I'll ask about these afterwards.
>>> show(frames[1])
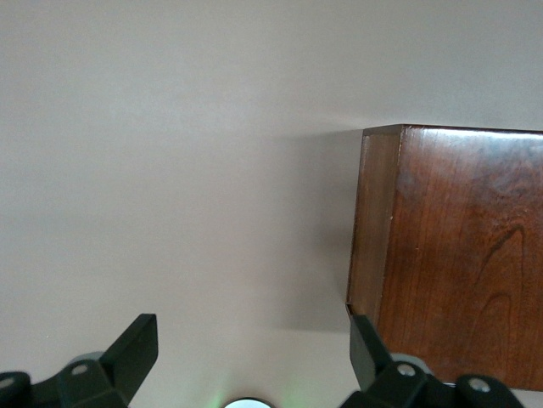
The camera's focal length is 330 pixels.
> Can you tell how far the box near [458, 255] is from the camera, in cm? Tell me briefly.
About 41.2cm from the camera.
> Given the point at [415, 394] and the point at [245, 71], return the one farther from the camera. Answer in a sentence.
The point at [245, 71] is deeper.
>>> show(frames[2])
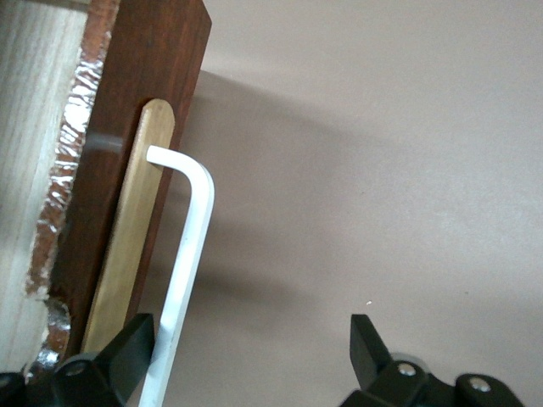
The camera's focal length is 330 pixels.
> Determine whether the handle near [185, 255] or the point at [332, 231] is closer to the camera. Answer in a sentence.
That's the handle near [185, 255].
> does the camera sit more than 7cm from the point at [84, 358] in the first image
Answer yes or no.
yes
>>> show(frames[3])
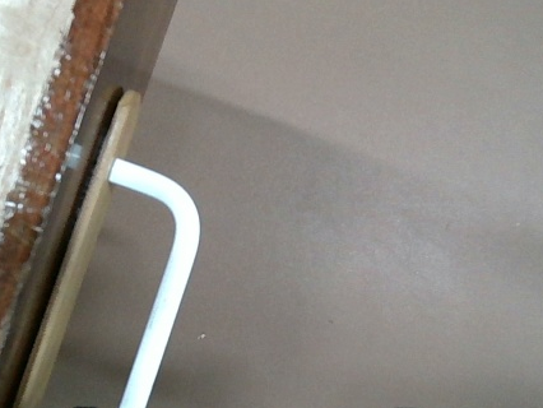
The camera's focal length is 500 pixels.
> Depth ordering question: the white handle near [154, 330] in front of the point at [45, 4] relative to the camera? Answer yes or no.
yes
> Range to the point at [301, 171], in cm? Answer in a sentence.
Its depth is about 30.2cm.
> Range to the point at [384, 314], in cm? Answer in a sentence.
I'd say 29.9cm.
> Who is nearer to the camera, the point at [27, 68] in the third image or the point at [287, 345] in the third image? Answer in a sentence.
The point at [27, 68] in the third image is in front.
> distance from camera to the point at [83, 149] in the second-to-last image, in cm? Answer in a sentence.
Its depth is about 11.6cm.
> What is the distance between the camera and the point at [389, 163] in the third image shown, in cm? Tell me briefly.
Approximately 31.0cm.
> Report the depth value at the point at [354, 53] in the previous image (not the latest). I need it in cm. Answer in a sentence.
It's roughly 28.2cm from the lens.
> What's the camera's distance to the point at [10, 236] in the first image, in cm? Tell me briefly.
Roughly 66.4cm from the viewpoint.
